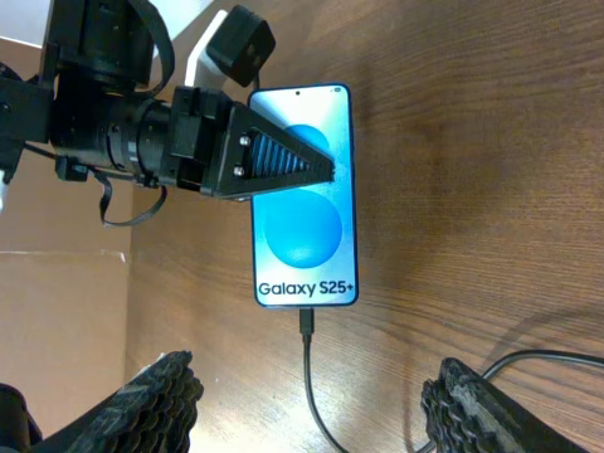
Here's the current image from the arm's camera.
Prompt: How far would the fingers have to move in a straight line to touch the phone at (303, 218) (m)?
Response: 0.191 metres in a straight line.

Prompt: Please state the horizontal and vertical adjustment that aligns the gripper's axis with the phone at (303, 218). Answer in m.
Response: Go 0.010 metres left and 0.042 metres down.

